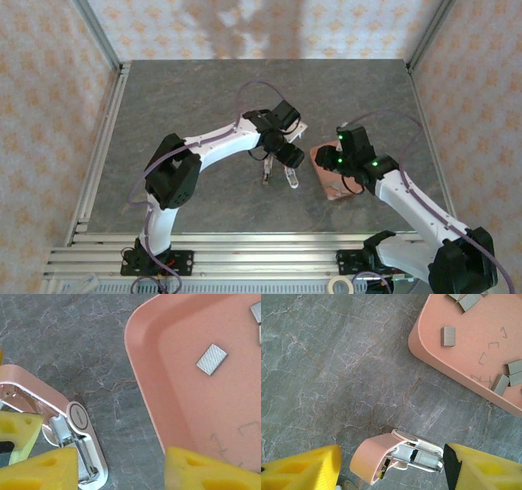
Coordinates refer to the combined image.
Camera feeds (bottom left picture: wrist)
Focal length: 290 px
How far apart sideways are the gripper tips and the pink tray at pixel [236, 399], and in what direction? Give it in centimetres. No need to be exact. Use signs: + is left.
-7
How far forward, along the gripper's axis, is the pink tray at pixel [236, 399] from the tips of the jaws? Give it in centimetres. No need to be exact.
8
